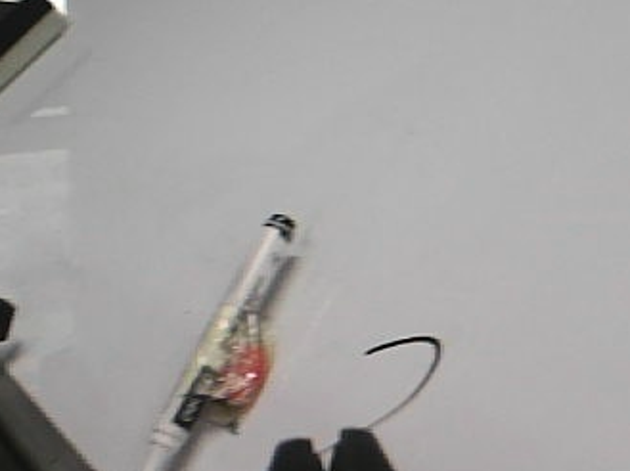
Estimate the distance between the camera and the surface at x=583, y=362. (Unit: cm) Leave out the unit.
31.9
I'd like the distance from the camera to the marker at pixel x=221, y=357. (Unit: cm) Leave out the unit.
40.4
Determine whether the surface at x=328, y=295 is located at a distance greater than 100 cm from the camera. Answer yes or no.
no
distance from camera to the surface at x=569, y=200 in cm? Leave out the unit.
36.8
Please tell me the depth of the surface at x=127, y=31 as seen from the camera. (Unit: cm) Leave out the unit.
77.4
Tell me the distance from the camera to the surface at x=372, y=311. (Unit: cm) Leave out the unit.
39.7
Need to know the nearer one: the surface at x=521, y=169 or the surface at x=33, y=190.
surface at x=521, y=169
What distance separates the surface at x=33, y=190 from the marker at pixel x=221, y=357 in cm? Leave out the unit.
33.9
